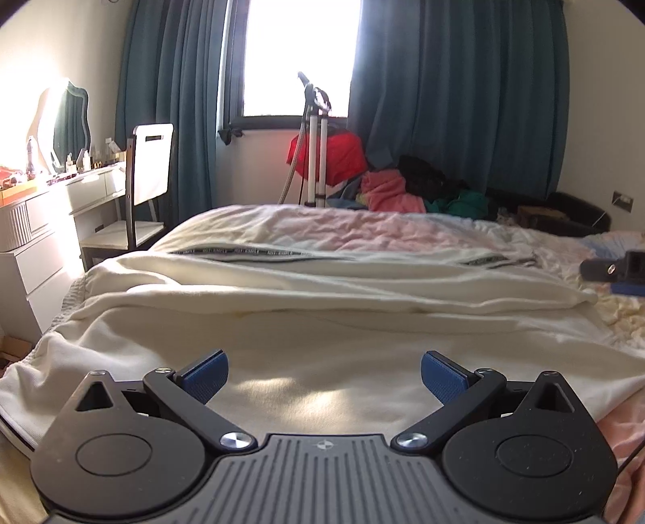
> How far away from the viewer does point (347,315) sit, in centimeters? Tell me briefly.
About 34.5 cm.
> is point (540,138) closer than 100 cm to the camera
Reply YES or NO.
NO.
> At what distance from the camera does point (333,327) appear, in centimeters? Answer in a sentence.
Point (333,327) sits about 33.8 cm away.
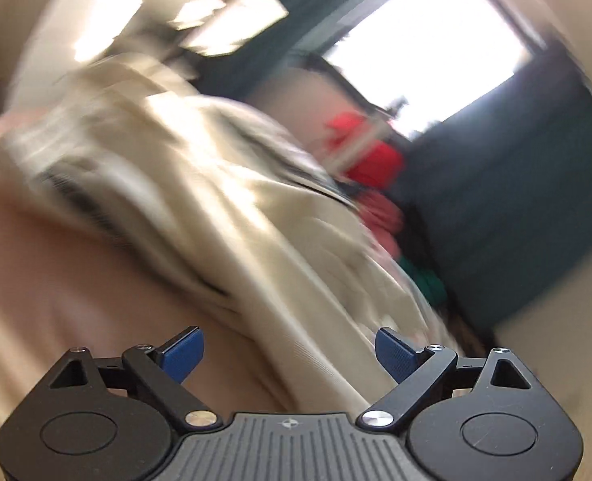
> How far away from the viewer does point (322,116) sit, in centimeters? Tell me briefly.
About 168.0 cm.
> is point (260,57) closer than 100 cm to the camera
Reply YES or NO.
NO.
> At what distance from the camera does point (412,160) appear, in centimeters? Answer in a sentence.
Point (412,160) sits about 160.1 cm away.
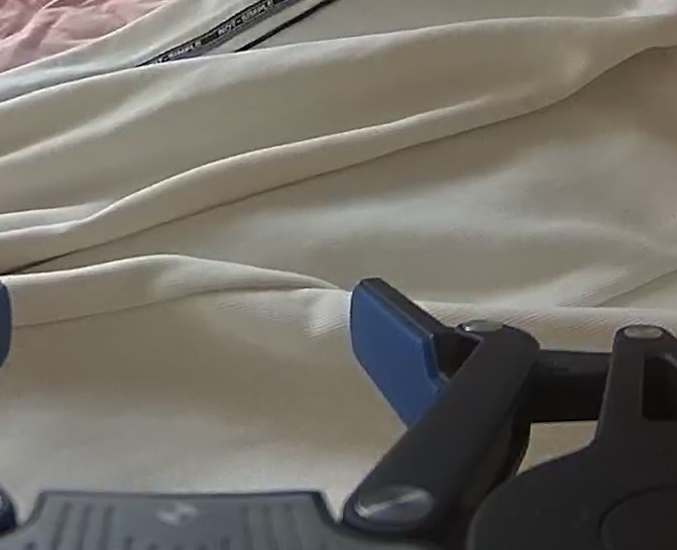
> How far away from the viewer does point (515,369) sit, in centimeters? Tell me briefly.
About 9.2 cm.
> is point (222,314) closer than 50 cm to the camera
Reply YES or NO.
YES.
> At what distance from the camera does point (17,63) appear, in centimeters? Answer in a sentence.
Point (17,63) sits about 51.7 cm away.
